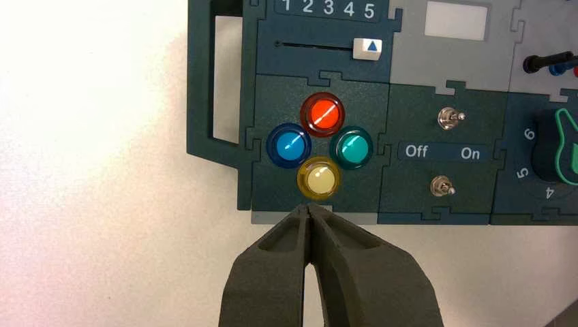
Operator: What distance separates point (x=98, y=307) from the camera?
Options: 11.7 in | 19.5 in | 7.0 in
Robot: 11.7 in
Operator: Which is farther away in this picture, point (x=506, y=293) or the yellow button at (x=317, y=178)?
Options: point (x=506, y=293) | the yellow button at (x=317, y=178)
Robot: point (x=506, y=293)
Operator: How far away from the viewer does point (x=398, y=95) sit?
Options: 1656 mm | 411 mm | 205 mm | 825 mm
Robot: 205 mm
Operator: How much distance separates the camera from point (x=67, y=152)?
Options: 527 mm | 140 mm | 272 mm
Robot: 272 mm
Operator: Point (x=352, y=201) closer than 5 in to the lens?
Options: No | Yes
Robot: No
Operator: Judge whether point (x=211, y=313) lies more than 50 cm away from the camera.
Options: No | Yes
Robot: No
